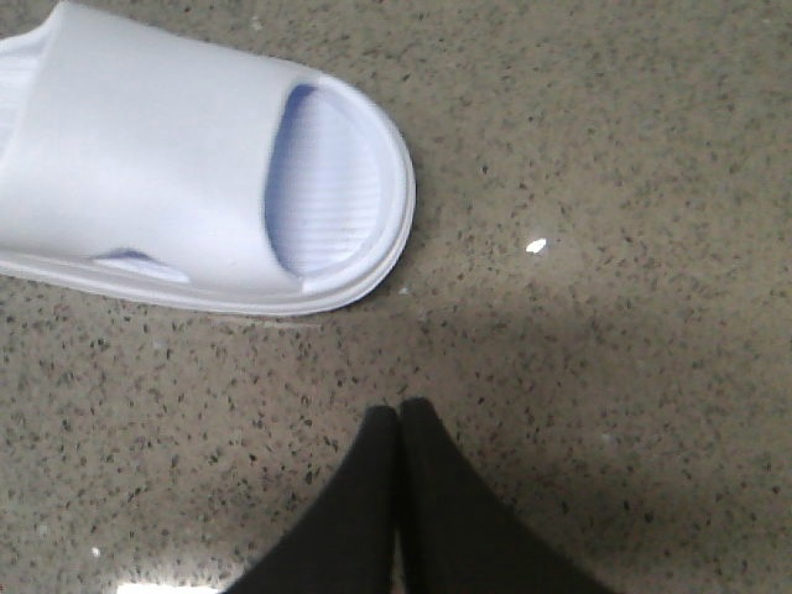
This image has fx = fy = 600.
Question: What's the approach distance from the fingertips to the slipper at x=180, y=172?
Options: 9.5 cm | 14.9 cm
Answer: 9.5 cm

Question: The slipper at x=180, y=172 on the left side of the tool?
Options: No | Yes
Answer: Yes

